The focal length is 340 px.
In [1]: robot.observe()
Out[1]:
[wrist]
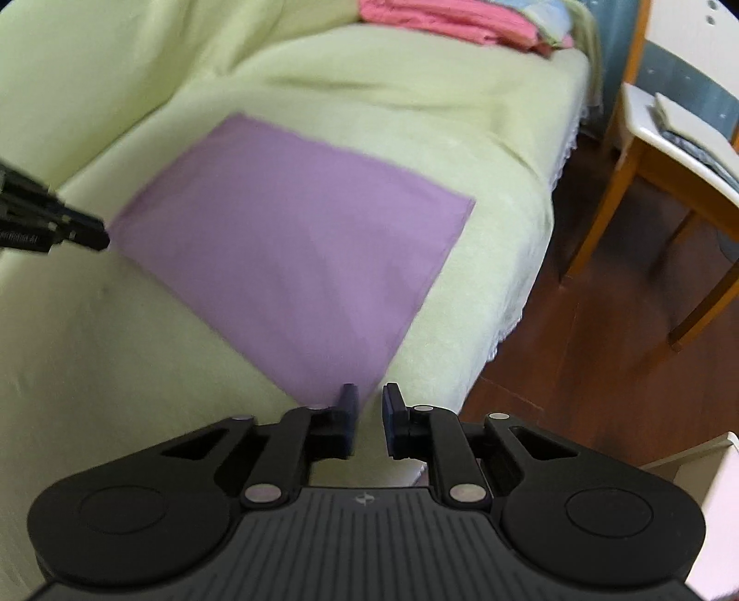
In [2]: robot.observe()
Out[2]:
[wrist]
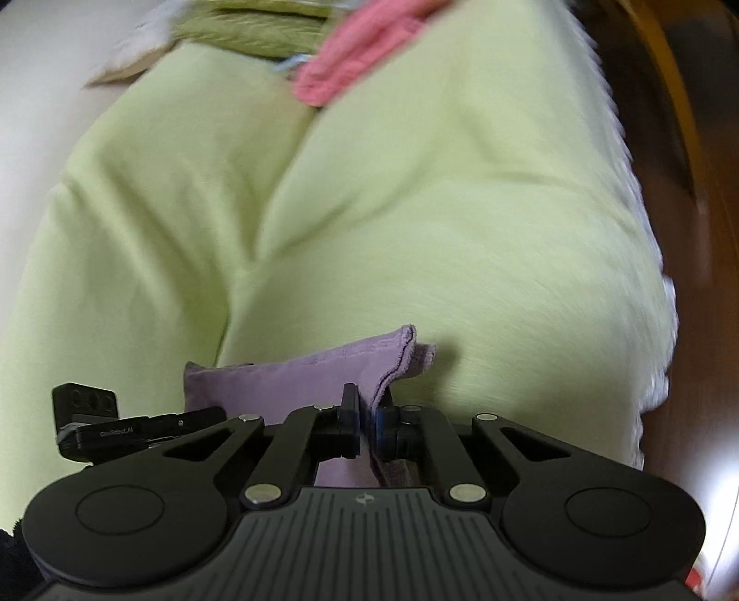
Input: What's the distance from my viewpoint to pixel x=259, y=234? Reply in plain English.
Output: The depth of pixel x=259, y=234 is 25.0 in.
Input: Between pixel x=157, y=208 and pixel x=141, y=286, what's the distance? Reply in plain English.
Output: The distance from pixel x=157, y=208 to pixel x=141, y=286 is 5.8 in.
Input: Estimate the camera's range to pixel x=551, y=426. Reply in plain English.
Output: The distance between the lens and pixel x=551, y=426 is 5.4 in.
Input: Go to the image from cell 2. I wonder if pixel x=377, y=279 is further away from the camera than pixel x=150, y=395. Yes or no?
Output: no
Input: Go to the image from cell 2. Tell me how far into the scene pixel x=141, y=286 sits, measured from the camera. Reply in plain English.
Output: Pixel x=141, y=286 appears at a camera distance of 20.2 in.
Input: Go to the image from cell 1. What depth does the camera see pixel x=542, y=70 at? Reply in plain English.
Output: The scene depth at pixel x=542, y=70 is 18.5 in.
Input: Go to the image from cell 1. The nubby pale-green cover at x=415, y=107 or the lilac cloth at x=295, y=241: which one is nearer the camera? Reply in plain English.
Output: Between the nubby pale-green cover at x=415, y=107 and the lilac cloth at x=295, y=241, the one closer to the camera is the lilac cloth.
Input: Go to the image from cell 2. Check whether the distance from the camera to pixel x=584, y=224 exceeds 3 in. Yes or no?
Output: yes
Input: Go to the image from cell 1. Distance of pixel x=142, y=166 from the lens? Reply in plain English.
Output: Pixel x=142, y=166 has a depth from the camera of 13.9 in.
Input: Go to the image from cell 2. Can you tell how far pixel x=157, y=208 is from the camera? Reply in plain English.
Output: The distance between the lens and pixel x=157, y=208 is 21.0 in.
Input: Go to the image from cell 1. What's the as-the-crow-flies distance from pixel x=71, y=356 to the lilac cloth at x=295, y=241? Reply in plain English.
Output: As the crow flies, pixel x=71, y=356 to the lilac cloth at x=295, y=241 is 8.8 in.
